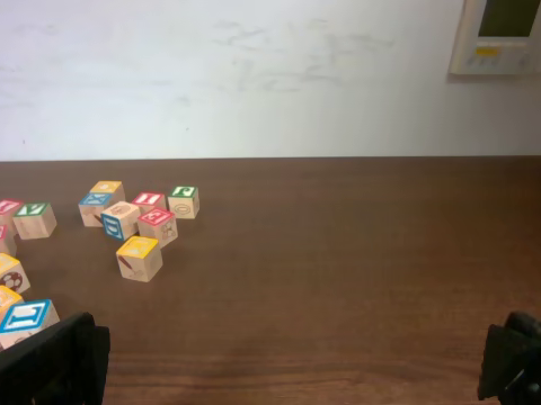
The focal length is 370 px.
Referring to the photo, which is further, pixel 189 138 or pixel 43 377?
pixel 189 138

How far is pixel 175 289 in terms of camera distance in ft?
1.16

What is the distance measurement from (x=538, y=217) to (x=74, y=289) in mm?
556

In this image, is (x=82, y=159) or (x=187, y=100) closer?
(x=187, y=100)

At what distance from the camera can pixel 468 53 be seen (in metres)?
0.55

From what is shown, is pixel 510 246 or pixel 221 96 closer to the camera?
pixel 510 246

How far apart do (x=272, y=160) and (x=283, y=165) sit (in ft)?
0.09

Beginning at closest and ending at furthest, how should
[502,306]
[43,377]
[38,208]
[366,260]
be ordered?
[43,377]
[502,306]
[366,260]
[38,208]

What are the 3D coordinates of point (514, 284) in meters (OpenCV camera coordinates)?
(0.246, 0.082, 0.361)

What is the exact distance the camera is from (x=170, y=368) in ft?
0.91

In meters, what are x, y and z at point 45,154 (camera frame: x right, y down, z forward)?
(-0.372, -0.079, 0.608)

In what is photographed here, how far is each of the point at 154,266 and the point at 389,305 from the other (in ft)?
0.76

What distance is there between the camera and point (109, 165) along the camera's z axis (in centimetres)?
59.8

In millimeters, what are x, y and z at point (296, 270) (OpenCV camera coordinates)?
(28, 70, 378)

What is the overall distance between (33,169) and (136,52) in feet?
0.82

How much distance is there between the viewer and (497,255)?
401mm

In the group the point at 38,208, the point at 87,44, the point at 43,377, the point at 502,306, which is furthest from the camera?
the point at 87,44

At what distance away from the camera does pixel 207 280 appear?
36.3 centimetres

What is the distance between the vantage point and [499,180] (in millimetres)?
567

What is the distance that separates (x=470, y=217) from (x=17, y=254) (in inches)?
21.22

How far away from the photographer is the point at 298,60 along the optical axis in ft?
1.82

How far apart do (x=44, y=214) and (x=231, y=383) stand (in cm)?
29.9

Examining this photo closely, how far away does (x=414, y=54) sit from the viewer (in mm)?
560
